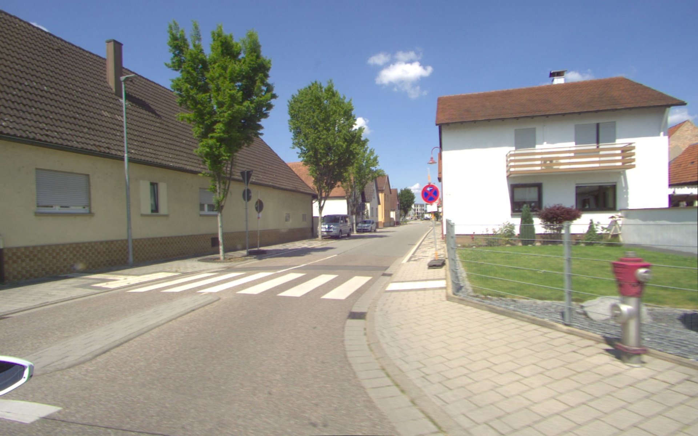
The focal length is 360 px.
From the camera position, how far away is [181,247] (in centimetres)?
1590

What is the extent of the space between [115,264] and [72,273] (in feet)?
5.64

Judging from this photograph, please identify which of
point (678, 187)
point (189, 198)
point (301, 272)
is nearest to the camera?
point (301, 272)

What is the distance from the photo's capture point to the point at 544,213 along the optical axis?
1620 cm

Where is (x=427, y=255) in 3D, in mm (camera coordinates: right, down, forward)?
(3248, 1256, 14885)

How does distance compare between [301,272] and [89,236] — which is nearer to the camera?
[301,272]

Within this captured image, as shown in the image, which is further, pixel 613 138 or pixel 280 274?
pixel 613 138

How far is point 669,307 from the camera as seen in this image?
5.25m

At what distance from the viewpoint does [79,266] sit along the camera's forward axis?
1144cm

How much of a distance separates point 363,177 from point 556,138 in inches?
856

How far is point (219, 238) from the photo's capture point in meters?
14.9

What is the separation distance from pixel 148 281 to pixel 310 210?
21.5 m

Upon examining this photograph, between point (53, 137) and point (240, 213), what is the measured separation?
34.3 feet

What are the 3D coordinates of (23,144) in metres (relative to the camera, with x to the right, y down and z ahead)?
(-9.17, -2.18, 10.04)

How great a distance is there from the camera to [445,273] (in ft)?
32.2

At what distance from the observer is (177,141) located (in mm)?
17079

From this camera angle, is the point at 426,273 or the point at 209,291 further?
the point at 426,273

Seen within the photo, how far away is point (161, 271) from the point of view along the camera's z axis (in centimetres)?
1158

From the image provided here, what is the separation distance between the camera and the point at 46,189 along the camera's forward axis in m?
10.7

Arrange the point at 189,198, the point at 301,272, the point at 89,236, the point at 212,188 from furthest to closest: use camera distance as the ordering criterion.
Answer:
1. the point at 189,198
2. the point at 212,188
3. the point at 89,236
4. the point at 301,272

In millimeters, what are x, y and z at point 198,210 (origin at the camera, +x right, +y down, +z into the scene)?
(-7217, -638, 17028)

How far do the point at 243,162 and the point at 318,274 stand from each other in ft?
46.5

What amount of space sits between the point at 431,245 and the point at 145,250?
14.5 m
